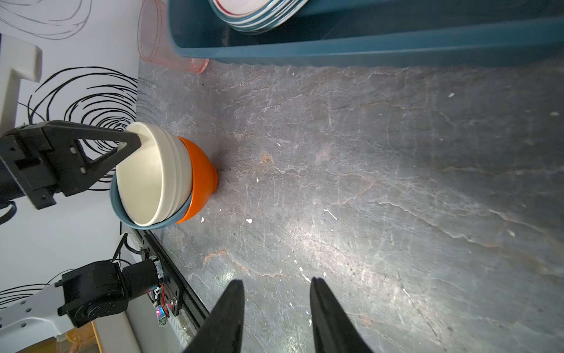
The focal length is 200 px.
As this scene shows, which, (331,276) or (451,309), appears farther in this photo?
(331,276)

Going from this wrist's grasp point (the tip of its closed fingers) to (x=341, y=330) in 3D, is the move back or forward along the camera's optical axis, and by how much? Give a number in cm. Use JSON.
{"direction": "back", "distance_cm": 3.2}

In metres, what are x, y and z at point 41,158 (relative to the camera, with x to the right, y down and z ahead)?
(-0.222, -0.015, 0.186)

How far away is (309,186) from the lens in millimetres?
206

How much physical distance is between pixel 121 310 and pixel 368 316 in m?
0.431

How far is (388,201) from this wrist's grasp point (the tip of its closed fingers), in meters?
0.118

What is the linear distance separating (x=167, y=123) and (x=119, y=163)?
0.174 meters

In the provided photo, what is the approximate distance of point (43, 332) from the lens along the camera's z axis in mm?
294

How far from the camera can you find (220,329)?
0.064 meters

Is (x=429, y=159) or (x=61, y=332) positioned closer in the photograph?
(x=429, y=159)

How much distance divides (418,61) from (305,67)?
0.098 m

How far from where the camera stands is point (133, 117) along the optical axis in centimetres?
58.7

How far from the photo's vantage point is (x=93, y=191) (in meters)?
0.576

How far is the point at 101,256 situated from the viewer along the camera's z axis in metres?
0.648

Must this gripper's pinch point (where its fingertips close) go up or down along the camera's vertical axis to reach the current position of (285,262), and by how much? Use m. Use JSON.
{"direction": "down", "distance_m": 0.044}

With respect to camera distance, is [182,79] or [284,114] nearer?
[284,114]

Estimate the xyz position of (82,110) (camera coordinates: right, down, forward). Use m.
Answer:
(-0.494, -0.155, 0.504)

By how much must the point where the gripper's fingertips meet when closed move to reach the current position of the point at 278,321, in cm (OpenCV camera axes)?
(0.5, 11.6, 14.6)

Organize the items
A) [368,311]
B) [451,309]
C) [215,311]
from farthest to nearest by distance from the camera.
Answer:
[368,311], [451,309], [215,311]

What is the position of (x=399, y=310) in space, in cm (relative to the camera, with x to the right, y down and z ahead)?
(10.0, 10.2, 15.9)

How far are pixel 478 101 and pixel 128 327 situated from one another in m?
0.903

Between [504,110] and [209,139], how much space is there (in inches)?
12.31

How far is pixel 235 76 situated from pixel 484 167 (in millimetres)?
268

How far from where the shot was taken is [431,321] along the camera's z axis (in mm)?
146

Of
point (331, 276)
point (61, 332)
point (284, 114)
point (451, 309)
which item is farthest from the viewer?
point (61, 332)

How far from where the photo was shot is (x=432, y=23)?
13.6 cm

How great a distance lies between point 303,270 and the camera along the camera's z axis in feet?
0.706
